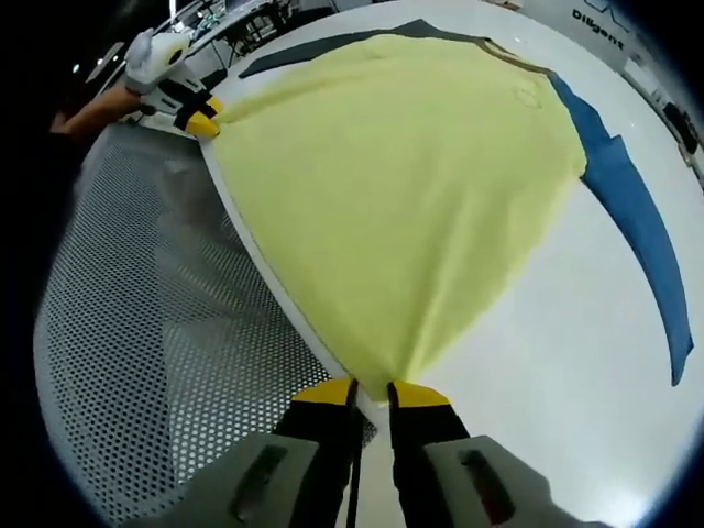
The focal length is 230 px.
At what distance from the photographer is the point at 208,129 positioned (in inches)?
7.77

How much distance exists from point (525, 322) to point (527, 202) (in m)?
0.081

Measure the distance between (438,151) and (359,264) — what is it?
0.102 m

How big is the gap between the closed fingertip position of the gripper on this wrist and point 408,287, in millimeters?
51

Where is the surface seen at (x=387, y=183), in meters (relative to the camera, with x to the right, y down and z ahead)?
(0.015, -0.063, 0.149)

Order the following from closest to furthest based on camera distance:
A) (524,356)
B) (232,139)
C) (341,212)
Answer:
(524,356)
(341,212)
(232,139)

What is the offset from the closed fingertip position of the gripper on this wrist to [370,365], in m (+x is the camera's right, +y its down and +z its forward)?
(-0.008, -0.004, -0.001)

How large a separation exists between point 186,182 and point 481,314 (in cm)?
33.3

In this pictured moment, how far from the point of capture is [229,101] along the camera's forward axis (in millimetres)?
238

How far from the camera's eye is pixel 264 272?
0.154 metres

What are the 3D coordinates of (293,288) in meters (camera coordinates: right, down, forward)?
(-0.046, 0.008, 0.145)

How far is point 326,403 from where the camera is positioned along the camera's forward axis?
85 mm

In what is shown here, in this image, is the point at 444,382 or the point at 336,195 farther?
the point at 336,195

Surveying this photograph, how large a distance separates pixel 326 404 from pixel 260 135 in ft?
0.796

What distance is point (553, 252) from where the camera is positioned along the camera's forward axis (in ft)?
0.387

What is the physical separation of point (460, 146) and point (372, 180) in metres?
0.074

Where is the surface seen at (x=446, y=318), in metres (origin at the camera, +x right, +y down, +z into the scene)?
(0.045, 0.024, 0.123)

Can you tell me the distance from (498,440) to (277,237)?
203 mm

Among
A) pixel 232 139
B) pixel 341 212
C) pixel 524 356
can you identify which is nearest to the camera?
pixel 524 356

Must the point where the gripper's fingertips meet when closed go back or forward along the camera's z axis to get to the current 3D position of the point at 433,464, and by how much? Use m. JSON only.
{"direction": "back", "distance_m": 0.080}

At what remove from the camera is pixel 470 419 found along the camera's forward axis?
108 millimetres

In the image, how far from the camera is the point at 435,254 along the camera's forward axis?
0.433ft

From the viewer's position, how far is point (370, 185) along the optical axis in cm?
15.1

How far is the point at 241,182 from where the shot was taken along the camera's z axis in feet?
0.587

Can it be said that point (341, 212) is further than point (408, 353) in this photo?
Yes

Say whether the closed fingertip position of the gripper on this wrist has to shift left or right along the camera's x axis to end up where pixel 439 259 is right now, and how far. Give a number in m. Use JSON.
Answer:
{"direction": "right", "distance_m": 0.032}
